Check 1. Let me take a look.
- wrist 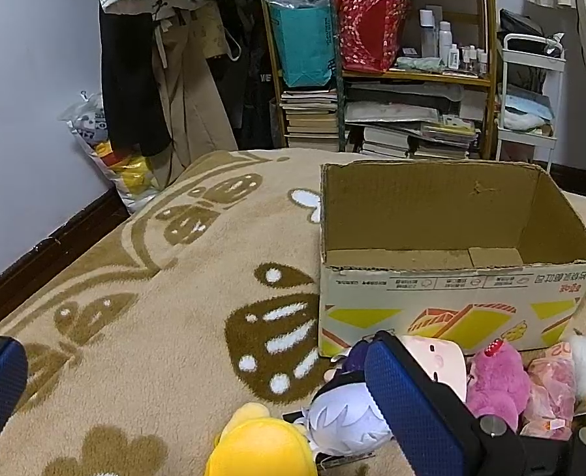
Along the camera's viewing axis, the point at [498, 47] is 92.4 cm out.
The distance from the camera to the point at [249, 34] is 122.6 cm.
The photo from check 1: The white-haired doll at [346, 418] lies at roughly 22.1 cm from the camera.
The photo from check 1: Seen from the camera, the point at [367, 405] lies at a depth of 22.3 cm.
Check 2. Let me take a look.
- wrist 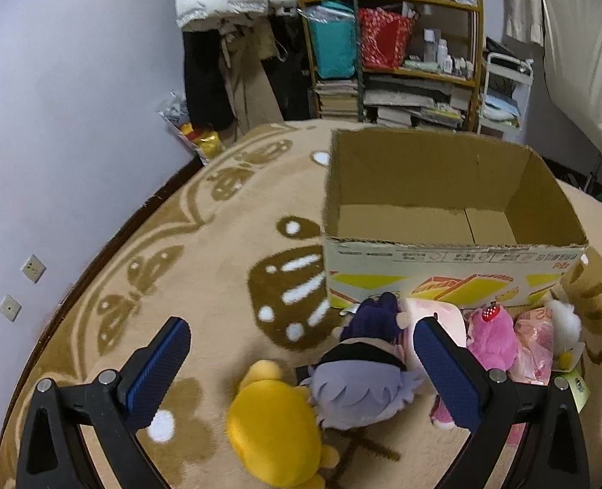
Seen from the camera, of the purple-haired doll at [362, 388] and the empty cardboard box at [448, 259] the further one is the empty cardboard box.
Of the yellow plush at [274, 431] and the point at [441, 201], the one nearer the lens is the yellow plush at [274, 431].
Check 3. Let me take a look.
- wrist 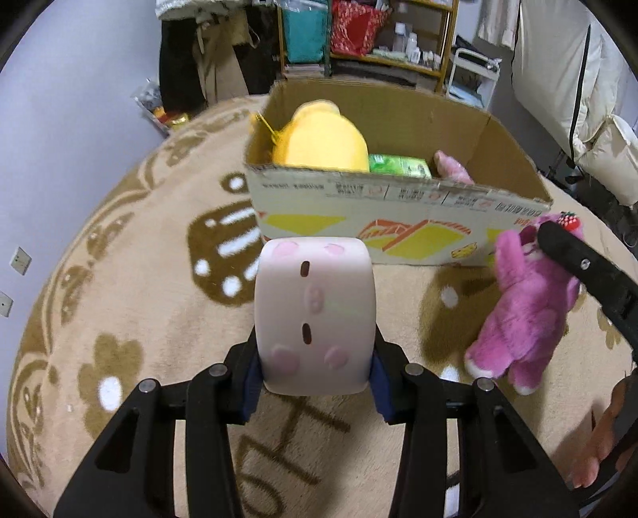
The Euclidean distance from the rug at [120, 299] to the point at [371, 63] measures 111.4 cm.
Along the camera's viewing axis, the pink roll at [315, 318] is 9.1 cm out.
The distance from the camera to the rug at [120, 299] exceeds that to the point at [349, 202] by 4.6 cm.
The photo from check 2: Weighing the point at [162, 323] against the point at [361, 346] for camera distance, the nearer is the point at [361, 346].
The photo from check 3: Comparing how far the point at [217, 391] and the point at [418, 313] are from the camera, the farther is the point at [418, 313].
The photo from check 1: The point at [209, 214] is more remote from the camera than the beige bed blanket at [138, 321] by 17.8 cm.
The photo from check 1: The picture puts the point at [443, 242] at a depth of 42.8 cm.
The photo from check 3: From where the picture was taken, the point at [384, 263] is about 21.8 cm away.
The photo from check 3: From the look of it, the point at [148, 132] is 86.8 cm from the camera.
